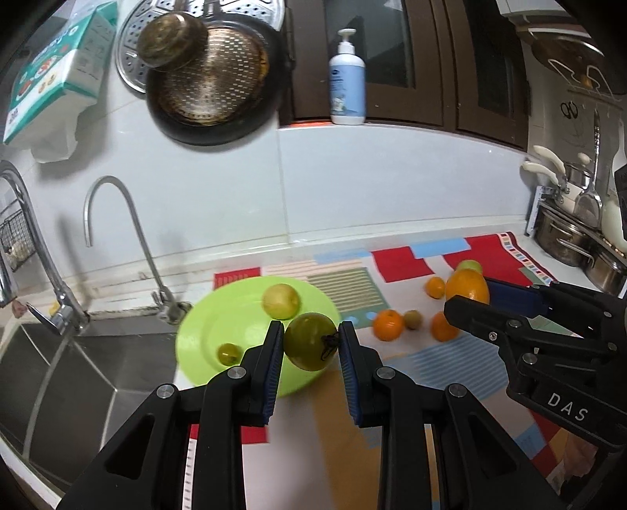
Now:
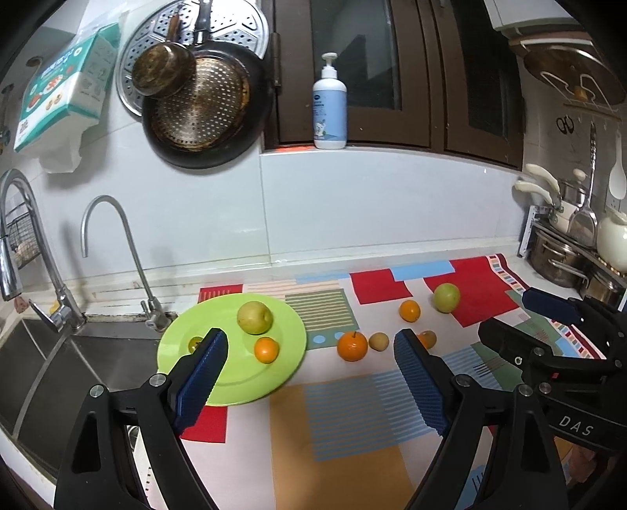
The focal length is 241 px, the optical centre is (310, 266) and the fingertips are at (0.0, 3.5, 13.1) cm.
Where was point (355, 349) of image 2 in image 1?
[393, 328]
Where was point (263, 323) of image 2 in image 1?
[292, 306]
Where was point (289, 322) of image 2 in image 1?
[318, 304]
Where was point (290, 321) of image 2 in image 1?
[320, 302]
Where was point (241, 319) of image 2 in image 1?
[268, 304]
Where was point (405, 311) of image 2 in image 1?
[432, 288]
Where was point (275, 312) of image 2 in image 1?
[302, 295]
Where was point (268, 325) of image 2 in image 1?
[296, 308]
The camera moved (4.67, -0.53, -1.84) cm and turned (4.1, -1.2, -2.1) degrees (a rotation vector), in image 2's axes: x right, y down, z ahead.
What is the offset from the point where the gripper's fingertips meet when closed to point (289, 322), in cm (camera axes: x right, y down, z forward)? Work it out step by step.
Match in image 1: (318, 304)
Lens distortion: small
Without the rotation = (318, 304) rotated by (-4.1, 1.2, 2.1) degrees = (321, 322)
Disparity in x = 321 - 289 = 32 px
Pixels from centre = 321 - 310 = 11 px
Depth = (focal length * move right - pixels from centre * move ahead) / disparity = (241 * 4.67 - 11 * (-1.84)) / 32 = (1125.47 - (-20.24)) / 32 = 1145.71 / 32 = 35.8 cm
Right of the camera ≈ -3.3 cm
Down from the camera ≈ 8.5 cm
Offset = (right, down, depth) - fingertips = (-3.3, 8.5, 35.8) - (0.0, 3.5, 13.1) = (-3.3, 5.0, 22.7) cm
Would the fingertips close on that exact spot? no
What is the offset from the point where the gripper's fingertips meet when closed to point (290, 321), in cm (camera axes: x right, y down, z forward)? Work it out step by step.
Match in image 1: (320, 302)
Lens distortion: small
Without the rotation = (320, 302) rotated by (-4.1, 1.2, 2.1) degrees = (324, 320)
Disparity in x = 324 - 290 = 34 px
Pixels from centre = 324 - 310 = 14 px
Depth = (focal length * move right - pixels from centre * move ahead) / disparity = (241 * 4.67 - 14 * (-1.84)) / 34 = (1125.47 - (-25.76)) / 34 = 1151.23 / 34 = 33.9 cm
Right of the camera = (x - centre x) * depth / focal length = (290 - 310) * 33.9 / 241 = -2.8 cm
Down from the camera = (y - centre y) * depth / focal length = (321 - 266) * 33.9 / 241 = 7.7 cm
Offset = (right, down, depth) - fingertips = (-2.8, 7.7, 33.9) - (0.0, 3.5, 13.1) = (-2.8, 4.2, 20.8) cm
Would the fingertips close on that exact spot? no
